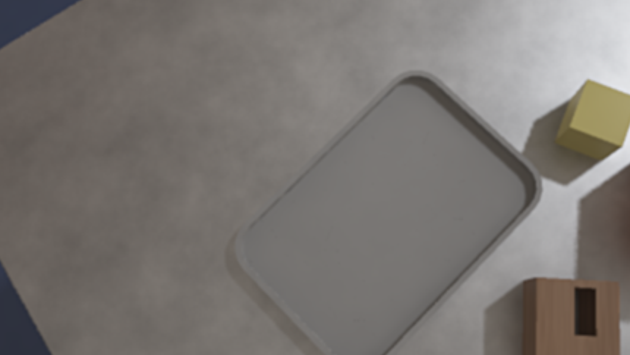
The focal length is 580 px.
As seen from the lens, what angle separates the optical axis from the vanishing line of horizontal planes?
75°.
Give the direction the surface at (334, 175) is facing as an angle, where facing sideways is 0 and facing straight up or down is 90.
90°.
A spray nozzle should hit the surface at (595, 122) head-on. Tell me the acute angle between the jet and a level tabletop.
90°.
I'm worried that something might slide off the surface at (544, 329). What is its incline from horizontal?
1°.
